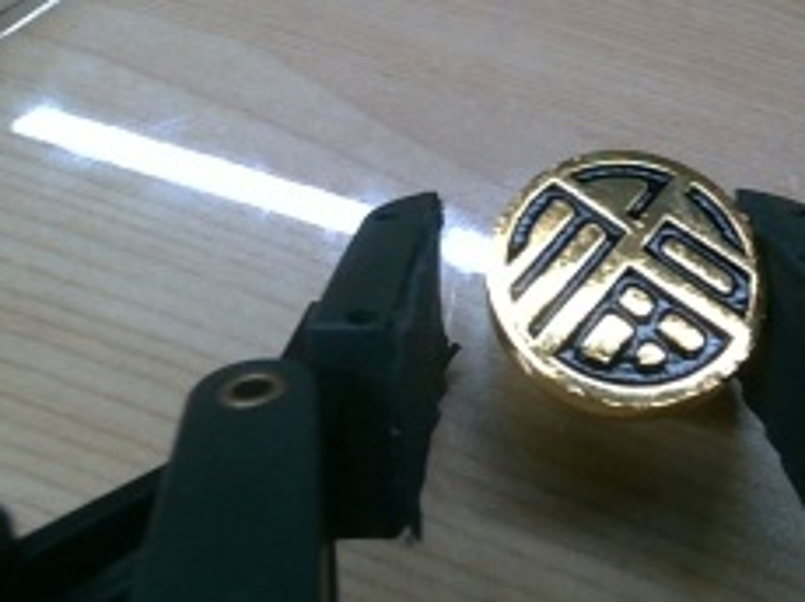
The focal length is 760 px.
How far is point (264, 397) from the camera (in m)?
0.07
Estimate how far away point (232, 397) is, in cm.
6.5
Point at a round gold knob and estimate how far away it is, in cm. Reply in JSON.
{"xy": [621, 281], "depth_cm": 9.0}
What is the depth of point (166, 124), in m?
0.13
